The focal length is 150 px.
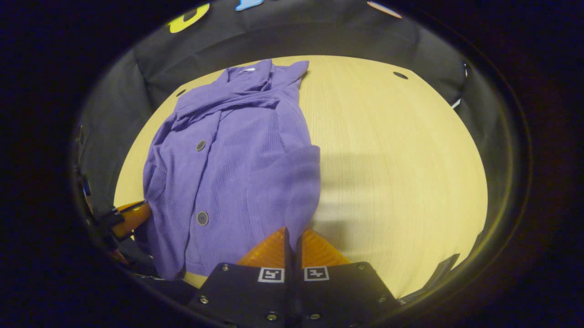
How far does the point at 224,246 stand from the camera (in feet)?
0.431

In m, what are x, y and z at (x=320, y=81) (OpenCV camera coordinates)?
(0.064, -0.227, 0.281)

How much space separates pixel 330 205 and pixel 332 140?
99 mm

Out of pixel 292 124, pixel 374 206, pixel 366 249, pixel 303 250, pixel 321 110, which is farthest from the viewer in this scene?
pixel 321 110

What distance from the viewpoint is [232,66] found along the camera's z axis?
46.0 cm

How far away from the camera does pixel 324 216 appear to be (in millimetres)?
146

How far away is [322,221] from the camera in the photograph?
14.4 cm

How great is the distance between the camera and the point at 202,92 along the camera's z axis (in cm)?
27.6

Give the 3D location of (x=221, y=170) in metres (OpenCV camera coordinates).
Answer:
(-0.097, 0.004, 0.184)

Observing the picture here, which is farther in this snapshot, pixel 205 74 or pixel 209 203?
pixel 205 74

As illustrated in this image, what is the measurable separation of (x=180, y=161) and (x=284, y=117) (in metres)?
0.203

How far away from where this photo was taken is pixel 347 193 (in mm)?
154

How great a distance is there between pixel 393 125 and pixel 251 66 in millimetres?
463

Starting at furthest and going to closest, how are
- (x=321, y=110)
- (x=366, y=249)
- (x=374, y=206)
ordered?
(x=321, y=110) > (x=374, y=206) > (x=366, y=249)

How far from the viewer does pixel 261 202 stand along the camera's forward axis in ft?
0.504

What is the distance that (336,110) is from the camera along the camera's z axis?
8.75 inches

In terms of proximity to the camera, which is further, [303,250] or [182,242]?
[182,242]

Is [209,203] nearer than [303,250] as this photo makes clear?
No

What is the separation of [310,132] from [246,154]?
9.8 cm

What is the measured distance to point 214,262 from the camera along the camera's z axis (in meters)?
0.120

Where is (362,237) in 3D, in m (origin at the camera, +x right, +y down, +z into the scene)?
(0.075, 0.084, 0.127)

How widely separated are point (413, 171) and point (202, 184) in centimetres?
29.4

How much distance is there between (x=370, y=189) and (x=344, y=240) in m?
0.072
